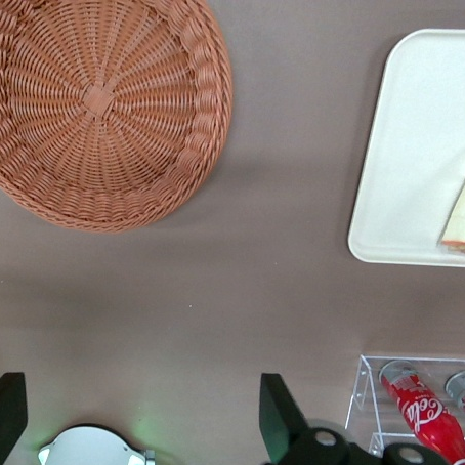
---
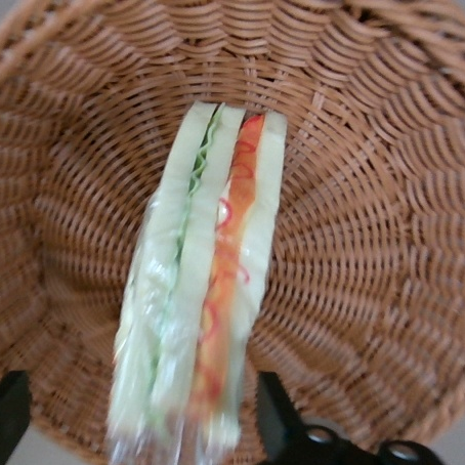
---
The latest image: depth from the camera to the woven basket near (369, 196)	21 cm
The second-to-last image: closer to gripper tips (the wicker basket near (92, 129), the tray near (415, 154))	the wicker basket
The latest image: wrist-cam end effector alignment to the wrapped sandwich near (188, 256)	right by 2 cm, up by 5 cm
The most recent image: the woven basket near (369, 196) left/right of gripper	right
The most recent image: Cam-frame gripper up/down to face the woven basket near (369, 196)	up
